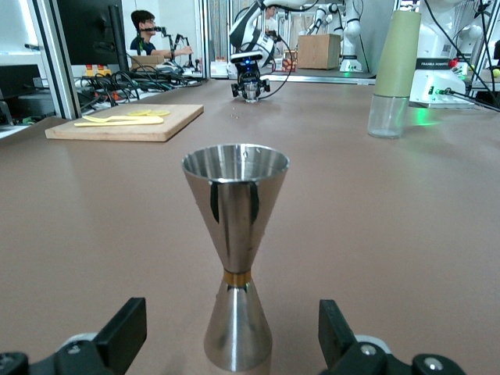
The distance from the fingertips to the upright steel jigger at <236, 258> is 1.5 in.
